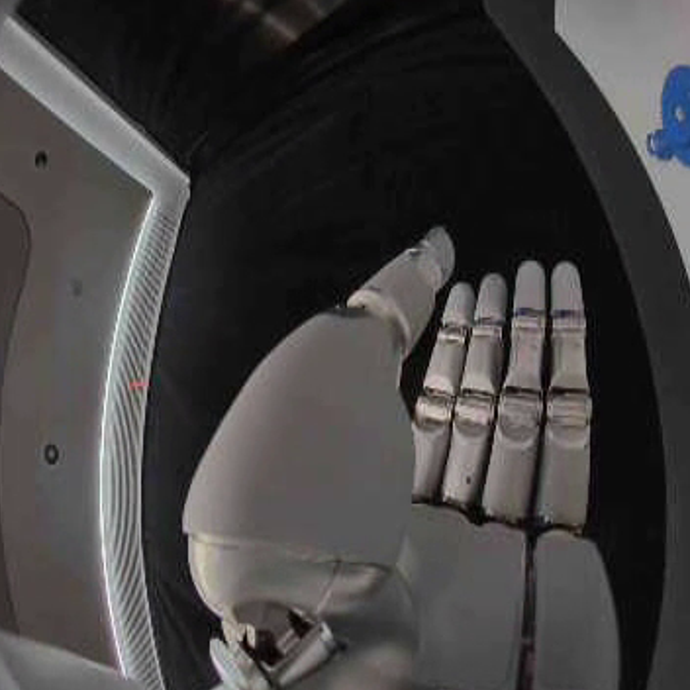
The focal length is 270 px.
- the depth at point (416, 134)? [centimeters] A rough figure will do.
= 73
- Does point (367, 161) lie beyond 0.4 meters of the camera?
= yes
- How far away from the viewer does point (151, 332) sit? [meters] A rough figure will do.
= 1.41
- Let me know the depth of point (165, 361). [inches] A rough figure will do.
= 51
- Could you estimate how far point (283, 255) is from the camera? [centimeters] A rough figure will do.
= 92
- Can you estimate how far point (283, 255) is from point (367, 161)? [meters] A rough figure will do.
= 0.39
